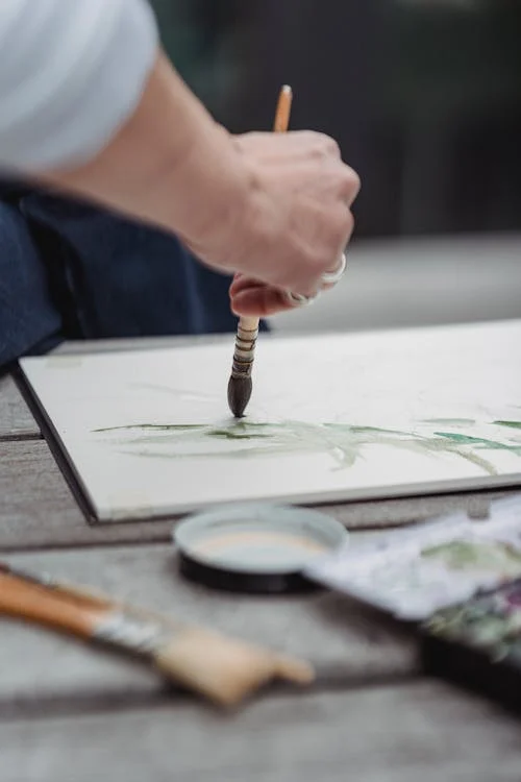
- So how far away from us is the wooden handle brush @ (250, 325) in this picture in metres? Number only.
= 1.191
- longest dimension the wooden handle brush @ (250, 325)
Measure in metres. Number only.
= 0.205
